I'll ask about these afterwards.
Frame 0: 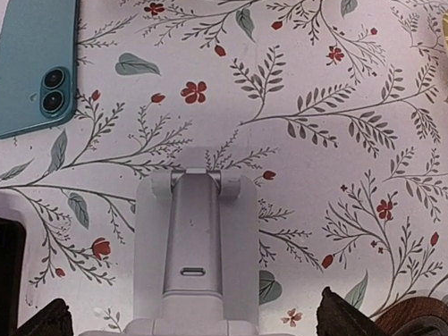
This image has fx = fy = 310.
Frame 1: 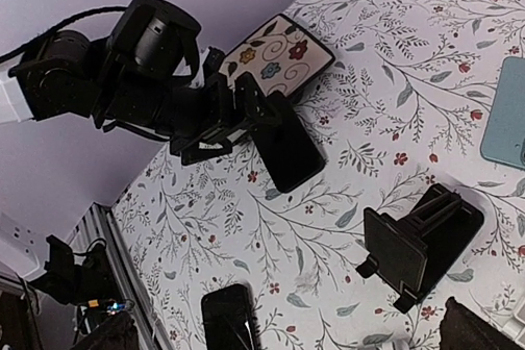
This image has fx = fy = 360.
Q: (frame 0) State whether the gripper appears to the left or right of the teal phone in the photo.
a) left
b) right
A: b
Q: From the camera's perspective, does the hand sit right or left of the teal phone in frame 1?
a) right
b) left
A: b
